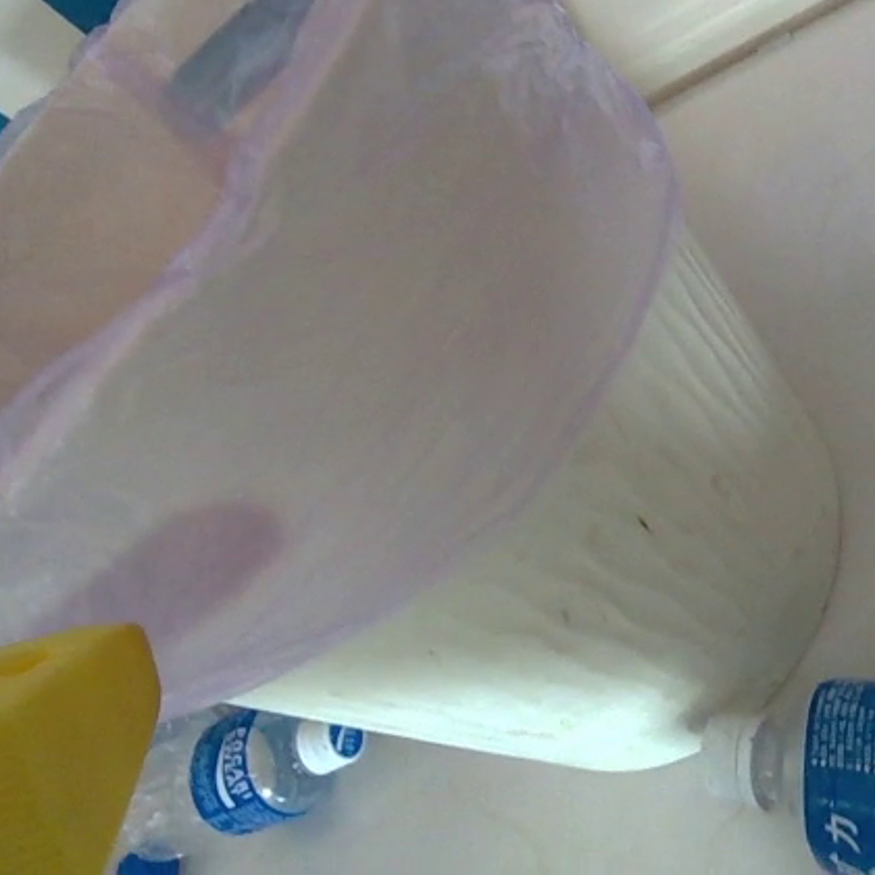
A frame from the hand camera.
### how far should the hand go to the side and up or down to be in front of the blue-capped bottle at (869, 765)
Give it in m. Just the number. Positive means left and up.
[-0.096, -0.146]

### How much approach distance remains between the fingertips and the blue-capped bottle at (869, 765)? Give it in m. Just the number.
0.101

